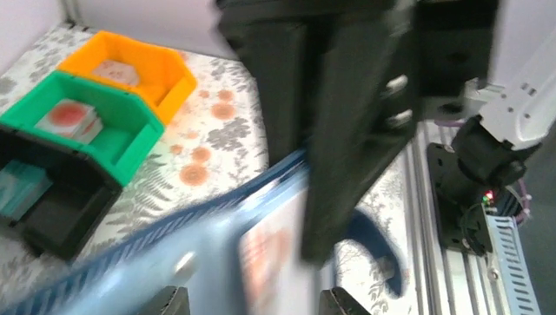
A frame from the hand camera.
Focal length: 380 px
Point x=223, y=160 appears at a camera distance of 57.8 centimetres.
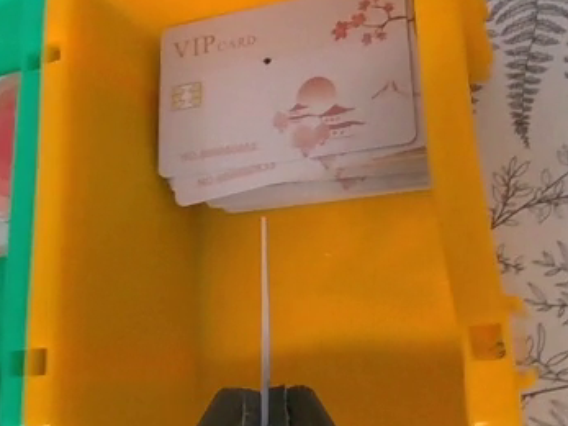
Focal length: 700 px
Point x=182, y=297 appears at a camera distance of 24.3 centimetres.
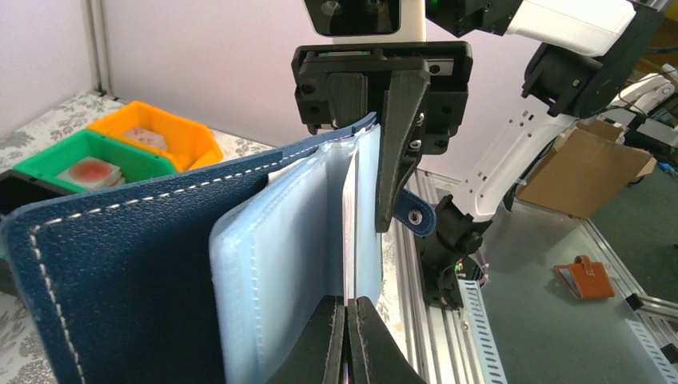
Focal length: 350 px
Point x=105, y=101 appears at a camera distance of 72.9 centimetres.
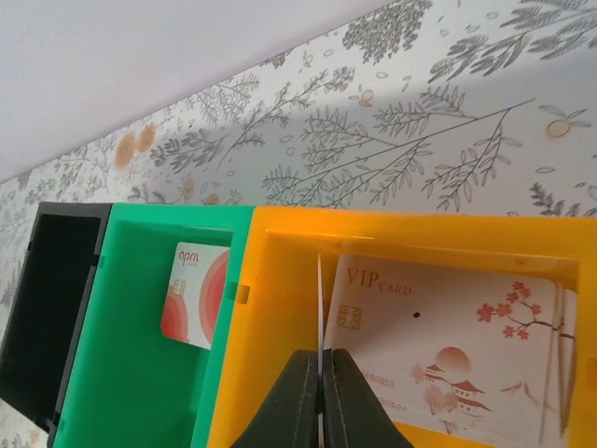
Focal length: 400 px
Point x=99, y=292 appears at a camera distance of 22.8 centimetres.
